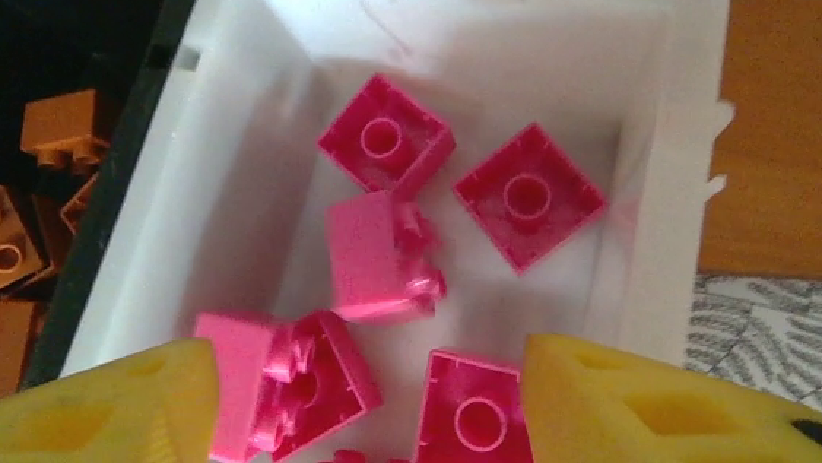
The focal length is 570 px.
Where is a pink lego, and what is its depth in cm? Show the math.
Position in the image: (529, 197)
Endpoints: (486, 231), (572, 163)
Size in pixels = √((572 - 486)² + (231 - 163)²) = 110 px
Real size ≈ 3.1 cm
Distance from the camera = focal length · real size / size in pixels = 570 · 3.1 / 110 = 16.1 cm
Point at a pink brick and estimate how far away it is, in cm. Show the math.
Position in the image: (380, 238)
Endpoints: (330, 260), (428, 251)
Size in pixels = √((428 - 330)² + (260 - 251)²) = 98 px
Real size ≈ 3.0 cm
Distance from the camera = focal length · real size / size in pixels = 570 · 3.0 / 98 = 17.4 cm
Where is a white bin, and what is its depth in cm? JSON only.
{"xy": [603, 53], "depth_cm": 13.0}
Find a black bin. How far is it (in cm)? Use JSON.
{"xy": [10, 19], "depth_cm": 21.6}
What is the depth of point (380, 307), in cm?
16.2
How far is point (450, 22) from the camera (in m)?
0.139
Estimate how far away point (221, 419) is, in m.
0.132
